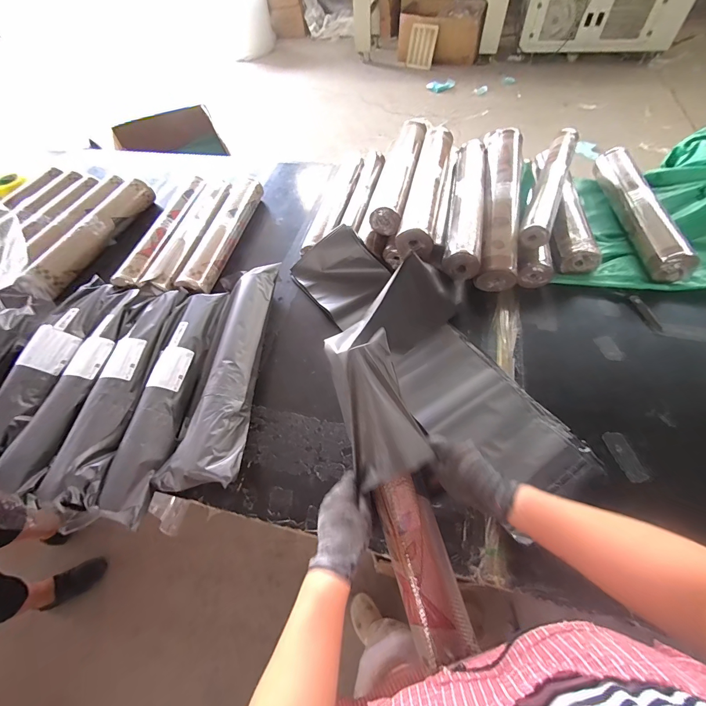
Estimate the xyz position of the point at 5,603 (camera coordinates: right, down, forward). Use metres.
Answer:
(-1.036, 0.747, 0.989)

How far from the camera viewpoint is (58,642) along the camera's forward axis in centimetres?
121.5

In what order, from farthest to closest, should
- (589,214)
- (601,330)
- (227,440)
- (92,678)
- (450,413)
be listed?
(92,678) → (589,214) → (601,330) → (450,413) → (227,440)

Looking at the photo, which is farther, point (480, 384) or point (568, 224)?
point (568, 224)

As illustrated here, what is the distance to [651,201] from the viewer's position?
92.8 centimetres

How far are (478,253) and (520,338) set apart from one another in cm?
22.8

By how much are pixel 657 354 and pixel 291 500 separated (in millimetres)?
872

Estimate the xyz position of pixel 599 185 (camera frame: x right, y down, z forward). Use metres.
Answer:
(0.793, -0.539, 1.067)

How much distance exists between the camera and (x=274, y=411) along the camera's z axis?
28.36 inches

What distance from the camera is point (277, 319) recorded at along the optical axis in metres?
0.865

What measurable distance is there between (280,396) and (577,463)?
0.599 metres

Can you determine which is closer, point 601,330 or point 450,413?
point 450,413

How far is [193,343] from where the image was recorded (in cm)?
75.8

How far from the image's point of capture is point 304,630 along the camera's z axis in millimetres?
375

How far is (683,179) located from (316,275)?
1.145 m

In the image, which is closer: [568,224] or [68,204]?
[568,224]

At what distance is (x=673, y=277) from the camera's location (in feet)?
2.759

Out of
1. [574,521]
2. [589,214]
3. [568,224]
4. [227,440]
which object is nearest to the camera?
[574,521]

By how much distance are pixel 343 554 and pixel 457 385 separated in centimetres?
42.7

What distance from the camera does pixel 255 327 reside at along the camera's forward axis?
77.7cm

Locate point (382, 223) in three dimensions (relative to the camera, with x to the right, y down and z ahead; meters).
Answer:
(0.078, -0.341, 0.870)

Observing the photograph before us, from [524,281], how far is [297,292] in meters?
0.598

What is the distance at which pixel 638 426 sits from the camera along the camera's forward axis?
0.678 m
